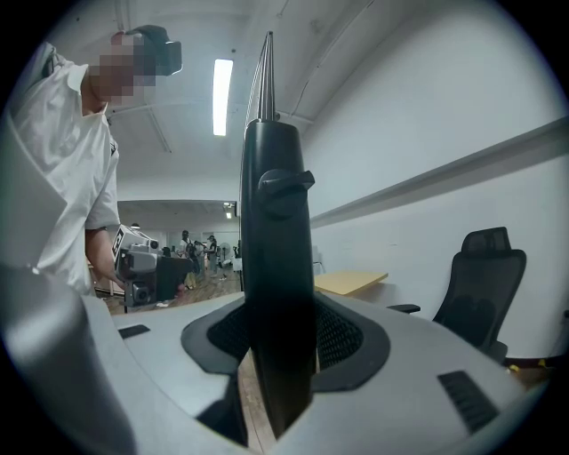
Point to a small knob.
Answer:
[284, 182]

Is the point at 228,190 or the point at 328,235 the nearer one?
the point at 328,235

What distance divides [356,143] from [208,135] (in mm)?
2831

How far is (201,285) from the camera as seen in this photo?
338.8cm

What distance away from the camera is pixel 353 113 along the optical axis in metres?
1.272

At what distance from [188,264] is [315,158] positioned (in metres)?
2.409

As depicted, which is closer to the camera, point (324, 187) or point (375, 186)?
point (375, 186)

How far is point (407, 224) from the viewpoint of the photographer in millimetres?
959

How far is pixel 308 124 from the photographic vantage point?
84.65 inches

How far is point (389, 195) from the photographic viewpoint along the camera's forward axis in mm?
1105

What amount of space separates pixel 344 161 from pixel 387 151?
596 mm

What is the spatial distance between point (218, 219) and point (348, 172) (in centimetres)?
494.2

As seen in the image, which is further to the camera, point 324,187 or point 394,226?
point 324,187

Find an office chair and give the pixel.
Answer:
(479,285)

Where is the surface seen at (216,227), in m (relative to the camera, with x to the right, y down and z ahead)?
(-2.720, 0.011, 4.998)

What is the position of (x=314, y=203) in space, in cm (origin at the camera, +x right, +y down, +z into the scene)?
(50.1, -40.7, 225.3)

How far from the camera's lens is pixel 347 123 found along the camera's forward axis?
55.06 inches

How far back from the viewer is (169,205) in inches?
167.88

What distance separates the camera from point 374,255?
129.5 cm
